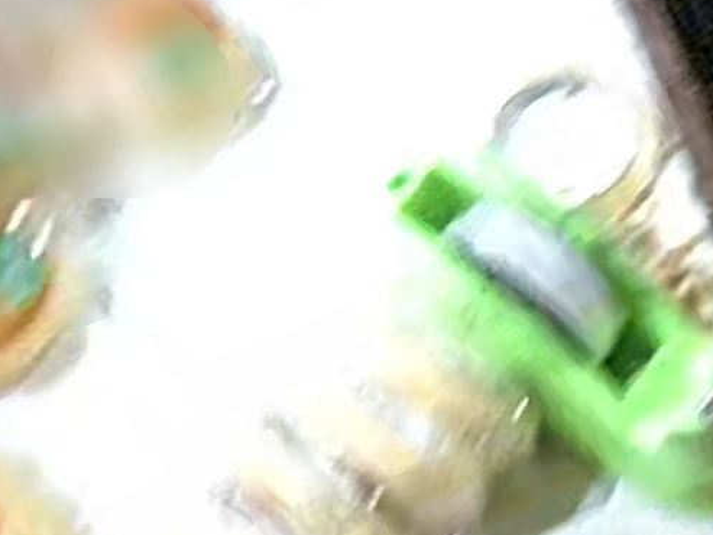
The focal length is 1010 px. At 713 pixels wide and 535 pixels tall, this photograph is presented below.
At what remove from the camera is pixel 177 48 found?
0.61 meters

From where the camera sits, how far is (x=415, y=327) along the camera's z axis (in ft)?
1.41

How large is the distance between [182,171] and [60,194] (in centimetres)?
6.4

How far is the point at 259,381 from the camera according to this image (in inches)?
23.30

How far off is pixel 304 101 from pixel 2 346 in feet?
0.68

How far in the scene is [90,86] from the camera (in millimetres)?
599

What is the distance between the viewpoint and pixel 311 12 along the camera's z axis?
24.80 inches

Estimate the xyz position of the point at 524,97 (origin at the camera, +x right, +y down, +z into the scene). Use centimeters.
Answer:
(9.4, -9.4, 56.2)

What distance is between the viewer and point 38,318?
0.56 meters

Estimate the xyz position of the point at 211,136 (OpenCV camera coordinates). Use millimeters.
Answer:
(-76, -73, 615)

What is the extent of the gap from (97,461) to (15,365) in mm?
61

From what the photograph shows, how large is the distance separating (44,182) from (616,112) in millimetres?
303

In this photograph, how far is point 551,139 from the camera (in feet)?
1.80

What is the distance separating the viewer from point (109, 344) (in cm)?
57.3

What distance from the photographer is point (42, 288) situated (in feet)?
1.87

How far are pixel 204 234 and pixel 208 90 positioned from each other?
8.3cm

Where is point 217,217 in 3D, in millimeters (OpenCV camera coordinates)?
(-73, -27, 608)
